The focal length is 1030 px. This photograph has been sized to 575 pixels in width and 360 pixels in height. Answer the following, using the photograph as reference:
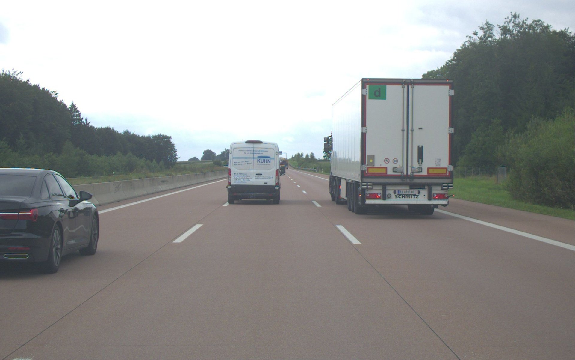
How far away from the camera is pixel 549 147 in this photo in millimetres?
46979

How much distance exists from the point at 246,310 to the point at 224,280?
9.11 ft

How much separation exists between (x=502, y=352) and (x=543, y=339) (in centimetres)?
68

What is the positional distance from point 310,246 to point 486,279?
559 centimetres

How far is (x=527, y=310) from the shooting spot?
35.9ft

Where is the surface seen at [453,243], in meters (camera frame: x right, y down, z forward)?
(3.27, 1.29, 20.00)

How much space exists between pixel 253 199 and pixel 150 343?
28.9 meters

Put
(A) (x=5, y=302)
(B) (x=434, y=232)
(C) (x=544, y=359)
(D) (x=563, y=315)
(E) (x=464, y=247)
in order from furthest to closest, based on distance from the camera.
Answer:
(B) (x=434, y=232) > (E) (x=464, y=247) > (A) (x=5, y=302) > (D) (x=563, y=315) > (C) (x=544, y=359)

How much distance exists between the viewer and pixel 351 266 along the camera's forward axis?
50.9 ft

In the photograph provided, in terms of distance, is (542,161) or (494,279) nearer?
(494,279)

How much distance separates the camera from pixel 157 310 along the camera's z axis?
419 inches

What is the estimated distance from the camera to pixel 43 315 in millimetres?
10378

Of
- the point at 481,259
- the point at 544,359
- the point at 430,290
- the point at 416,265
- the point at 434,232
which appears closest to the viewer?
the point at 544,359

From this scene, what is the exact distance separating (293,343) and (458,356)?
1.48 metres

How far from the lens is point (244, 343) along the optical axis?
8825 millimetres

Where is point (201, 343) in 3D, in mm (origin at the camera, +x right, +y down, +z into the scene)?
(-727, 1422, 8814)

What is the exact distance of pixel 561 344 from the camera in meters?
8.96

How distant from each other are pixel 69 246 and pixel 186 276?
1726mm

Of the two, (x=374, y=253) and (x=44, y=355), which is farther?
(x=374, y=253)

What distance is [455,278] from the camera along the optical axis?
44.9 ft

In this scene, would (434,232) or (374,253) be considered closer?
(374,253)

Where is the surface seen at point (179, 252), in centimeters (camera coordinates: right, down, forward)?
(-184, 131, 1779)

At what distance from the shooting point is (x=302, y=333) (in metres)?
9.42
